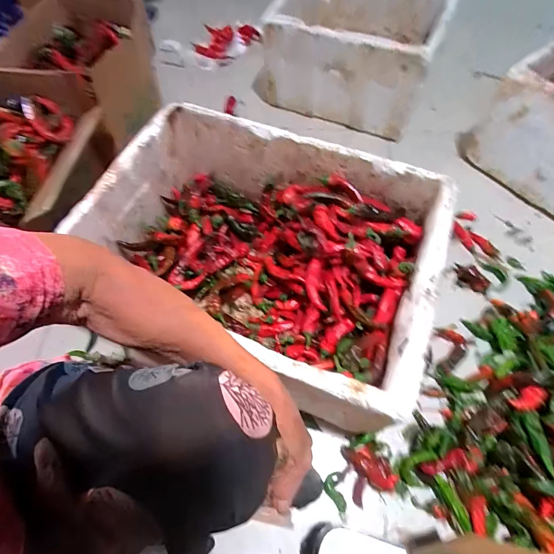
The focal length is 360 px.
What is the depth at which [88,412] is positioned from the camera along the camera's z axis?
0.751 feet

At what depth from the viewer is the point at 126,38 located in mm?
762

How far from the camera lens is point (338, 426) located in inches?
24.74

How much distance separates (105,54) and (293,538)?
1030 mm

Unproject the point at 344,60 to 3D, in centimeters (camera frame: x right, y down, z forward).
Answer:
(18.2, -58.5, 97.3)

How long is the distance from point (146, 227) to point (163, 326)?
0.452m

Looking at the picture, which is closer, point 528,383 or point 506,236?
point 528,383

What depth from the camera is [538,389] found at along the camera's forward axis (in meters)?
0.646

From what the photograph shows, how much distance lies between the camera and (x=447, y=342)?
2.439ft

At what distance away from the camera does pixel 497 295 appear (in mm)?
820

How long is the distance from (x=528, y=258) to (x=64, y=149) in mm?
1061

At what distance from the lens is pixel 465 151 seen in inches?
38.82

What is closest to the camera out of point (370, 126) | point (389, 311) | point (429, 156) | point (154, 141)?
point (389, 311)

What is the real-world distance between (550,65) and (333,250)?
1006 mm

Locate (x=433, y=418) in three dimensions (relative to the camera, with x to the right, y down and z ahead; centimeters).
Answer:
(28.8, 26.2, 65.3)

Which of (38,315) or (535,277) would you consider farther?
(535,277)

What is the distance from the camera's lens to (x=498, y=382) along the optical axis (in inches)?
26.80

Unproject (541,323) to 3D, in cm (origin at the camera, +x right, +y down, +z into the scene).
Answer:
(55.1, 9.7, 74.4)

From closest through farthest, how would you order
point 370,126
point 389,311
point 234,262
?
1. point 389,311
2. point 234,262
3. point 370,126

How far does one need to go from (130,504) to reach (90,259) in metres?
0.199

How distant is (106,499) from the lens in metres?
0.199

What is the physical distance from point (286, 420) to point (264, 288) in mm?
391

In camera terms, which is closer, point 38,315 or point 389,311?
point 38,315
